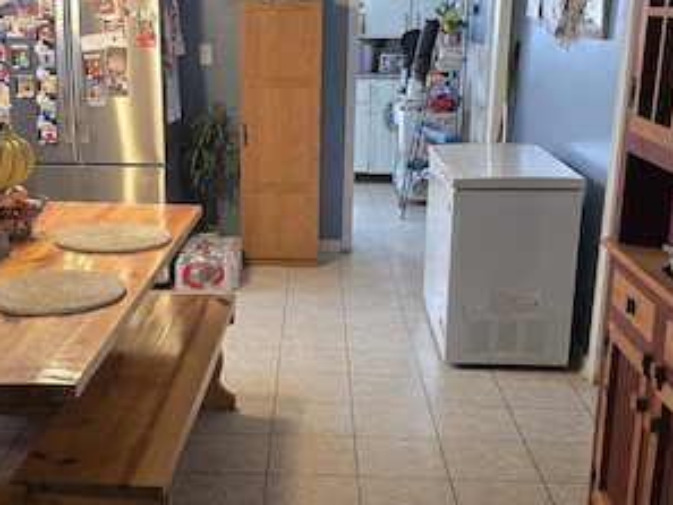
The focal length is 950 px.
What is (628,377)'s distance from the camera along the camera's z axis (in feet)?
8.37

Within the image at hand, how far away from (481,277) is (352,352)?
0.70m

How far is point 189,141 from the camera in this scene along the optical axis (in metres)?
5.69

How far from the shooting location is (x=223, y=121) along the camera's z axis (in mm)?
5667

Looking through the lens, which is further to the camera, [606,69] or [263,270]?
[263,270]

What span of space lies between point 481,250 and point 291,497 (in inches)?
58.6

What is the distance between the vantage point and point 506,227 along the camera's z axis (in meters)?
4.00

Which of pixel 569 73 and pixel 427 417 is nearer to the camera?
pixel 427 417

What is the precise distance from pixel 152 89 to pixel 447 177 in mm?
1879

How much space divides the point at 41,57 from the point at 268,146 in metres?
1.34

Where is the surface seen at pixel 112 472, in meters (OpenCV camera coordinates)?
(-0.53, 0.52, 2.20)

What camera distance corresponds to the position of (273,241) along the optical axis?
5.68 meters

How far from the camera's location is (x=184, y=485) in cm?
304

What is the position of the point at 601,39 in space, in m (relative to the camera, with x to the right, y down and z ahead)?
(1.05, -0.85, 3.88)

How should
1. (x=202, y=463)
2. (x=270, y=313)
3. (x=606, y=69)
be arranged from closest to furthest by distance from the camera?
1. (x=202, y=463)
2. (x=606, y=69)
3. (x=270, y=313)

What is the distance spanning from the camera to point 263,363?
13.6 ft

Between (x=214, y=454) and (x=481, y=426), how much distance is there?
3.35 ft

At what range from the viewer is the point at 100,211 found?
135 inches

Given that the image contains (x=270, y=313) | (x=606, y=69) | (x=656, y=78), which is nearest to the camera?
(x=656, y=78)

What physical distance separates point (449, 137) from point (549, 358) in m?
3.09

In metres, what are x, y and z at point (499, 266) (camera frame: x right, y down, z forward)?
(0.68, 0.06, 4.04)

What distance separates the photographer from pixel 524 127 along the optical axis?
527 centimetres
